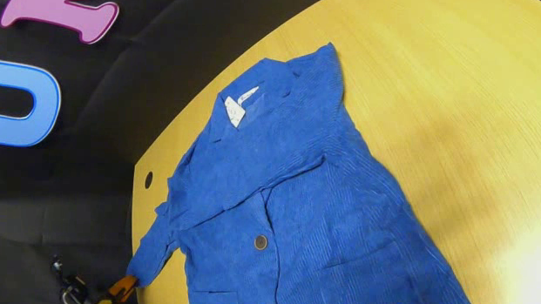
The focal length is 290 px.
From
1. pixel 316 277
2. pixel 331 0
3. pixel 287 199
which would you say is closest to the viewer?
pixel 316 277

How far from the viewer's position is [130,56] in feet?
1.749

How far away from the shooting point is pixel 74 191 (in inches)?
32.30

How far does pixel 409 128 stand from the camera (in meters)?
0.288

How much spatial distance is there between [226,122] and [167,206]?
9.89 inches

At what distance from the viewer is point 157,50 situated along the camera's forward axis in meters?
0.547

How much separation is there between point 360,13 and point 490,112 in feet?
1.061

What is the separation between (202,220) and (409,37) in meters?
0.479

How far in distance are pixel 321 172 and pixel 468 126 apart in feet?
0.612

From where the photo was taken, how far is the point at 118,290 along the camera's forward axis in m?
0.557

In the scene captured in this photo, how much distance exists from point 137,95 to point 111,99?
0.068 m

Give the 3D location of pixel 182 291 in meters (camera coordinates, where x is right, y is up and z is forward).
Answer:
(-0.189, -0.309, 0.482)

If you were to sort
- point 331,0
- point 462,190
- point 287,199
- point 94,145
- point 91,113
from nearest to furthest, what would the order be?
point 462,190
point 287,199
point 331,0
point 91,113
point 94,145

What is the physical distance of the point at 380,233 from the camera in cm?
24.3

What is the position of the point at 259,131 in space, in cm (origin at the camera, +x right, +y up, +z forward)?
(-1.9, 3.9, 45.5)

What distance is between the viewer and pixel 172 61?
595 millimetres

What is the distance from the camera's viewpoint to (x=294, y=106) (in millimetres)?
404

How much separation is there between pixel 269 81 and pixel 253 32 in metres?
0.200

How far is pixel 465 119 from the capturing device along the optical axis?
24.4 cm

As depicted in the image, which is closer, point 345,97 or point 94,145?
point 345,97

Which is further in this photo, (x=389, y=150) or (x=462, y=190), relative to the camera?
(x=389, y=150)

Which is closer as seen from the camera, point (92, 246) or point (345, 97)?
point (345, 97)

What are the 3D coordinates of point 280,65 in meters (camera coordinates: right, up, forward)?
(0.014, 0.178, 0.485)
